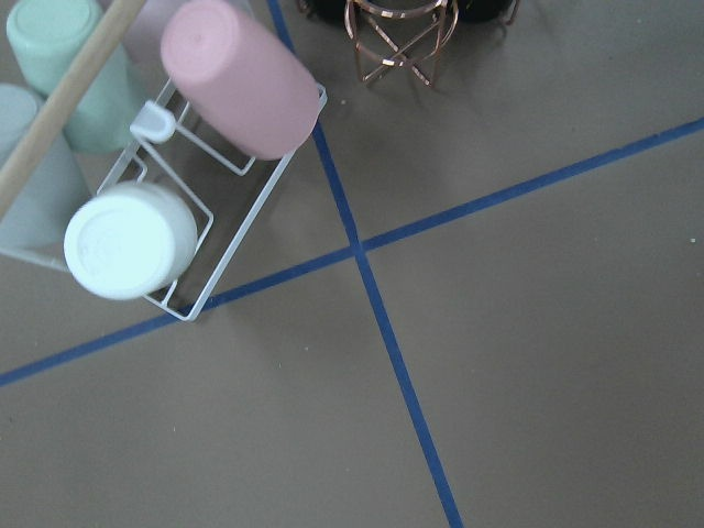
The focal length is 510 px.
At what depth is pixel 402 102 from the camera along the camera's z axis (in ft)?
1.455

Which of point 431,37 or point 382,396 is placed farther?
point 431,37

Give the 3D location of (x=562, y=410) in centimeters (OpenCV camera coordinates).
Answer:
(16.3, 11.2, 39.7)

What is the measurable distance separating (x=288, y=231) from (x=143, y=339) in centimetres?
15.2

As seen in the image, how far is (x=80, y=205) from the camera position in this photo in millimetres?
362

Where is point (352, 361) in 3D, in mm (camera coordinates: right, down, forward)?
(0, 77, 415)

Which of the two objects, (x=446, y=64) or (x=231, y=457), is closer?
(x=231, y=457)

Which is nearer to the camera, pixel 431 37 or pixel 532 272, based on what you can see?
pixel 532 272

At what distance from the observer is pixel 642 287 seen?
1.333ft

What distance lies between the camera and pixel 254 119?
1.090 feet

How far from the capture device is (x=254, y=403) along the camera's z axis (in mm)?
416

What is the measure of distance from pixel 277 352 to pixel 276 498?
4.49 inches

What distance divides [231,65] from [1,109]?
142mm

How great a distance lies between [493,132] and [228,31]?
0.786ft

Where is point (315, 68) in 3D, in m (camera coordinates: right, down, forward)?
(-0.033, -0.176, 0.454)

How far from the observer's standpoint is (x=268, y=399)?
0.416 meters

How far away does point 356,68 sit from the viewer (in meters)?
0.450

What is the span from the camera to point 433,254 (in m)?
0.423

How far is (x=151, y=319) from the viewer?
17.03 inches

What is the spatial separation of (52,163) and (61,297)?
6.19 inches

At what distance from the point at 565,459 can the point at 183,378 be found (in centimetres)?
31.0
